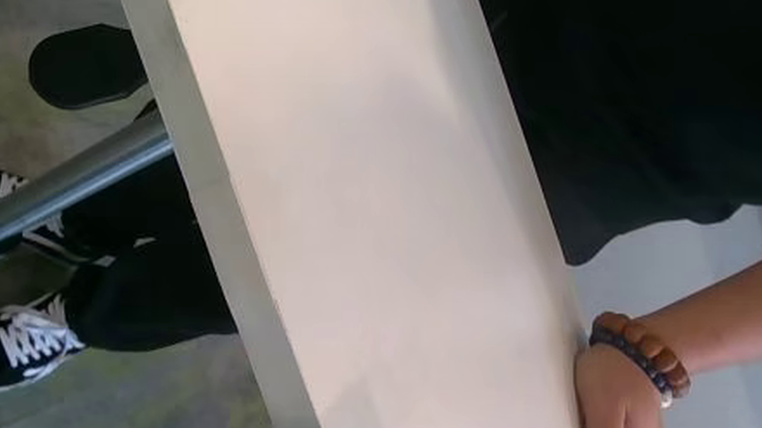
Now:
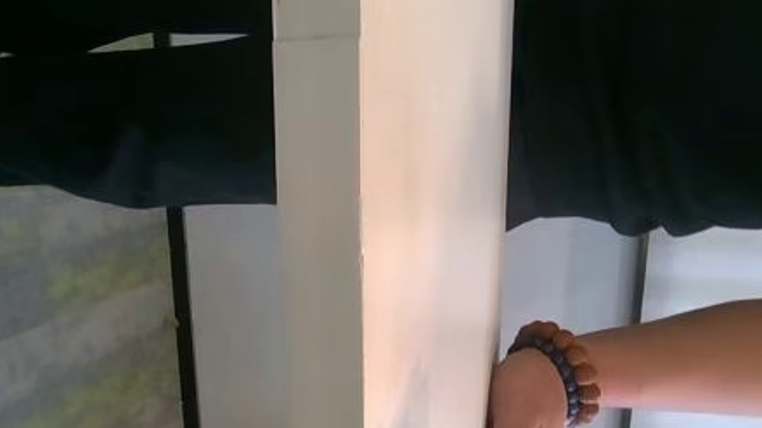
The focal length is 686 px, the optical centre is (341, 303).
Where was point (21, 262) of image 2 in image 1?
[198, 405]
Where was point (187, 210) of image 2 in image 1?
hidden
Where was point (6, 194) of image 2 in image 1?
[172, 351]
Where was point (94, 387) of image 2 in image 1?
out of view
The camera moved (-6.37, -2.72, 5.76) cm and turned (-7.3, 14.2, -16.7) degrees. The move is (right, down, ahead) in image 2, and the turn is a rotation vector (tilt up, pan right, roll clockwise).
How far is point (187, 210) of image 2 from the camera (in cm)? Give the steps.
Same point in image 1: hidden, so can't triangulate
Estimated depth: about 152.8 cm
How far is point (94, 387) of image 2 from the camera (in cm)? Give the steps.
Same point in image 1: out of view, so can't triangulate
Estimated depth: about 131.2 cm
